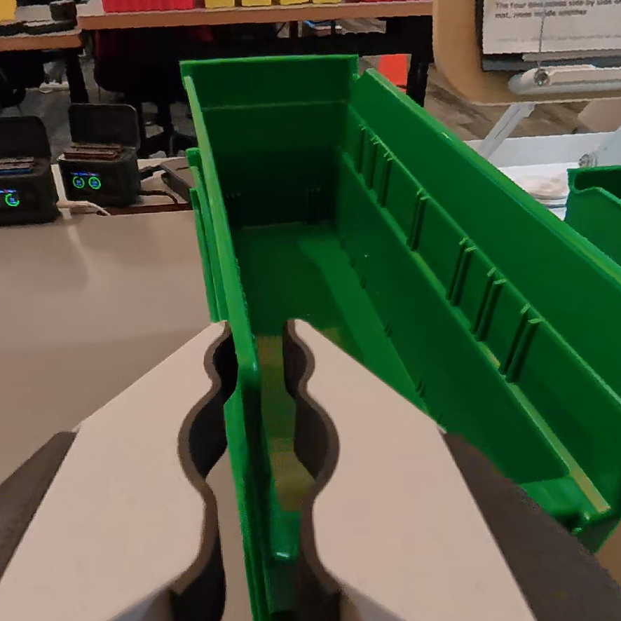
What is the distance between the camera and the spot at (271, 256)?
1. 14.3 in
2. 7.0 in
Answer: 1.
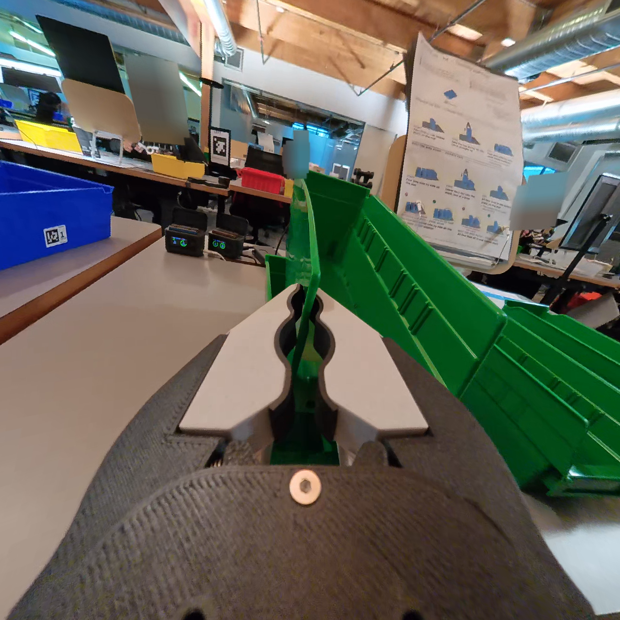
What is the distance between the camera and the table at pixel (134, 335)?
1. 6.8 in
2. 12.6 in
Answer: 2.
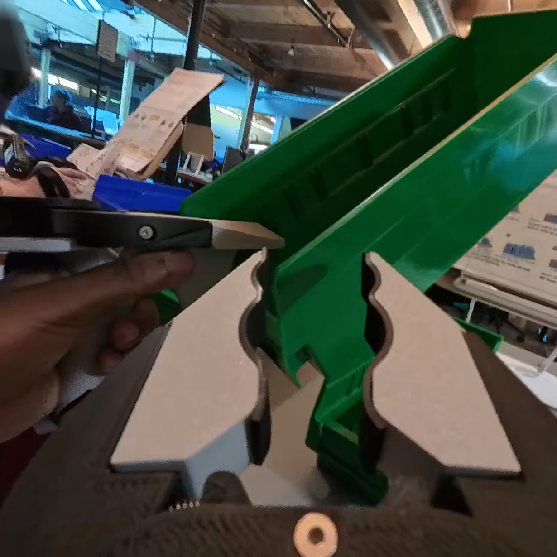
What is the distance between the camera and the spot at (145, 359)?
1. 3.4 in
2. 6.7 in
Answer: 1.
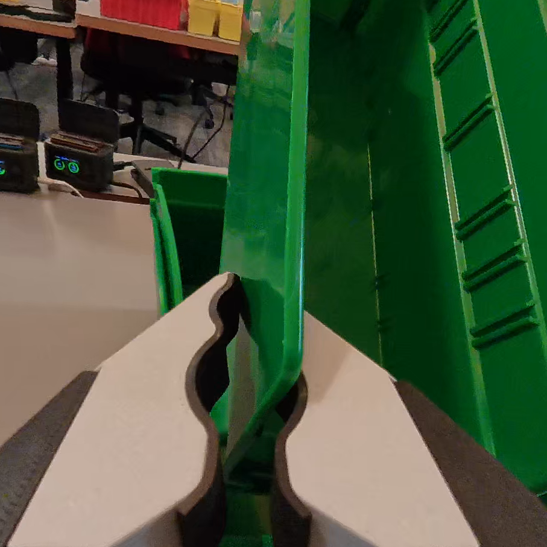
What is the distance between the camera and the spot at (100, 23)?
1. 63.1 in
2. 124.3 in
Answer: 1.
